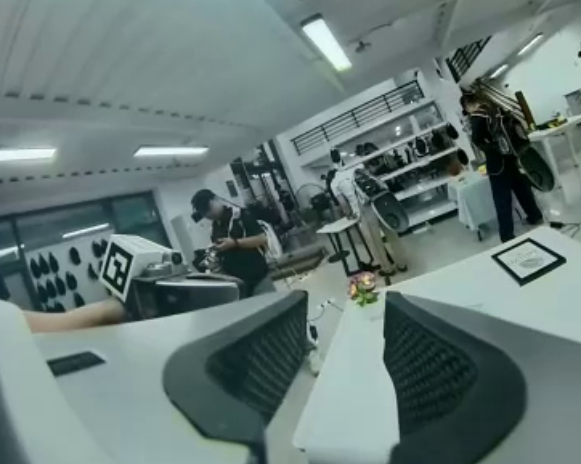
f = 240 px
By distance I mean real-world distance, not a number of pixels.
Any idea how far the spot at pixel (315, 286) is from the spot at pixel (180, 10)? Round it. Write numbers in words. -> Twelve feet
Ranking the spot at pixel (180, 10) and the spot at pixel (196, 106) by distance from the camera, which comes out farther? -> The spot at pixel (196, 106)
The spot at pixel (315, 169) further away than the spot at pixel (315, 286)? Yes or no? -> Yes
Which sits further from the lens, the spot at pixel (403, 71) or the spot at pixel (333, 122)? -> The spot at pixel (333, 122)
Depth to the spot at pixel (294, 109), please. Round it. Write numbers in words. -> Fourteen feet
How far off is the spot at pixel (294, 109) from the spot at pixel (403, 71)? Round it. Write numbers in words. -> Seven feet
